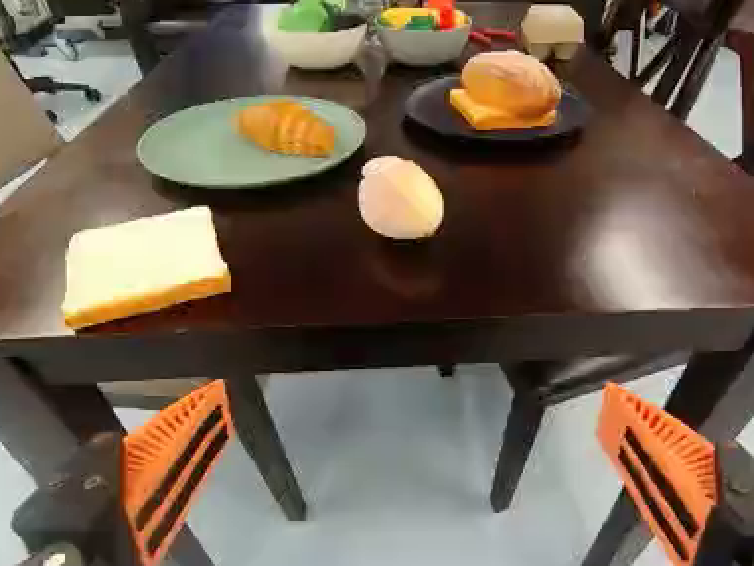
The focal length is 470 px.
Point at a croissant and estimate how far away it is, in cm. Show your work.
Pixel: (285, 127)
Opposite edges: (284, 152), (288, 101)
Size in the image = √((288 − 284)² + (152 − 101)²) = 51 px
Actual size ≈ 6.1 cm
Depth = focal length × actual size / size in the image = 470 × 6.1 / 51 = 56.2 cm
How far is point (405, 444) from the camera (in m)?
1.039
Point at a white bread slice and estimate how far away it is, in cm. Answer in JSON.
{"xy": [141, 265], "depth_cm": 35.5}
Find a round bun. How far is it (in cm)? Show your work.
Pixel: (508, 81)
Opposite edges: (464, 65), (557, 98)
Size in the image = √((557 − 464)² + (98 − 65)²) = 99 px
Actual size ≈ 12.5 cm
Depth = focal length × actual size / size in the image = 470 × 12.5 / 99 = 59.3 cm
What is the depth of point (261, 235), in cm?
41.9
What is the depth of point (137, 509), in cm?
12.0
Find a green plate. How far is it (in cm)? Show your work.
Pixel: (196, 146)
Opposite edges: (137, 152), (363, 132)
Size in the image = √((363 − 137)² + (152 − 132)²) = 227 px
Actual size ≈ 24.6 cm
Depth = focal length × actual size / size in the image = 470 × 24.6 / 227 = 50.9 cm
